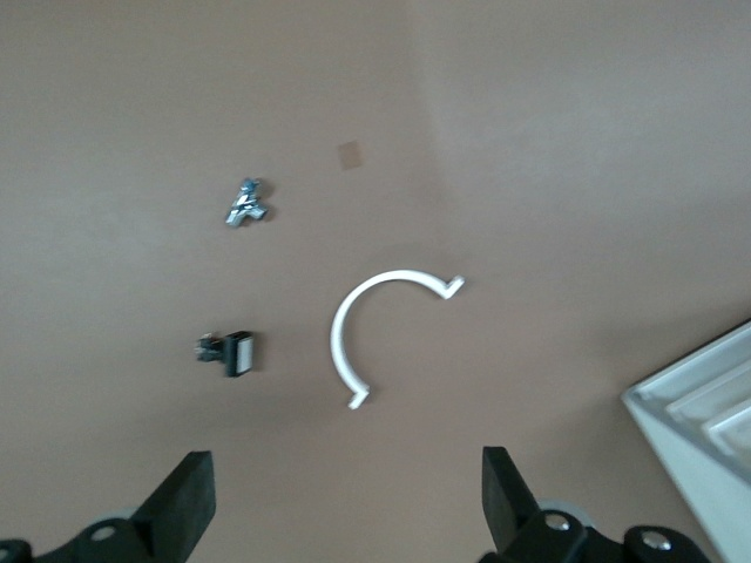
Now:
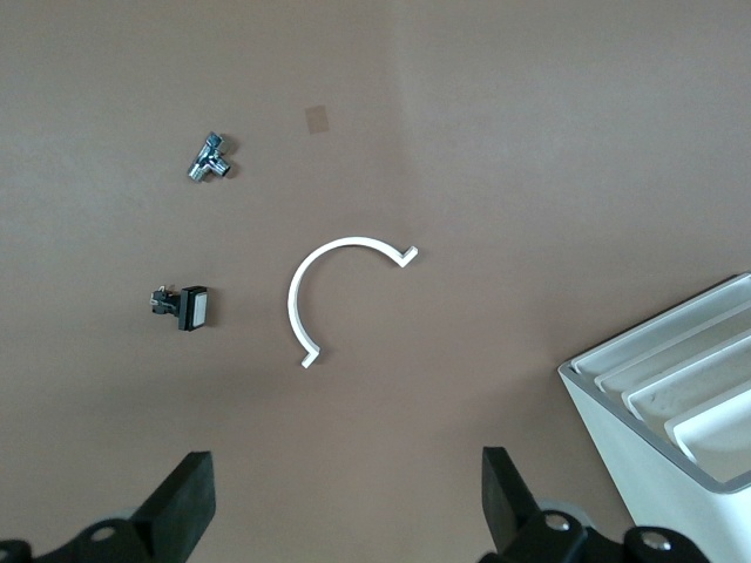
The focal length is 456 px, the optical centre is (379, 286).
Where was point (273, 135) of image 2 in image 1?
[308, 175]
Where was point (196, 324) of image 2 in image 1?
[242, 369]
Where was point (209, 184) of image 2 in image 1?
[247, 229]
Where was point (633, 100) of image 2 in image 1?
[682, 104]
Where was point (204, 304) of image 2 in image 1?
[250, 349]
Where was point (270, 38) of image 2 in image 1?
[298, 80]
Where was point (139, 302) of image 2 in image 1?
[184, 350]
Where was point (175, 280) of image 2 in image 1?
[220, 327]
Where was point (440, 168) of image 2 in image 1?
[480, 193]
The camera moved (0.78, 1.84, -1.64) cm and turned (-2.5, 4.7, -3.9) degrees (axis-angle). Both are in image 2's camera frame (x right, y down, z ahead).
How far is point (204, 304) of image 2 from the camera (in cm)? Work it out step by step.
Match in image 1: (250, 349)
Lens distortion: small
Corrected for the turn = (250, 349) rotated by (2.5, -4.7, 3.9) degrees = (206, 320)
Disparity in y = 320 - 304 = 16 px
Pixels from centre = 320 - 286 = 34 px
Depth = (focal length * move down - pixels from centre * move ahead) / disparity = (456 * 1.84 - 34 * (-1.64)) / 16 = (839.04 - (-55.76)) / 16 = 894.8 / 16 = 55.9 cm
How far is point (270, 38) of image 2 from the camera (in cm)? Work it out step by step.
Match in image 1: (298, 80)
Lens distortion: small
Corrected for the turn = (298, 80) rotated by (2.5, -4.7, 3.9) degrees = (272, 45)
Disparity in y = 45 - 38 = 7 px, too small to triangulate
Estimated depth: about 51.5 cm
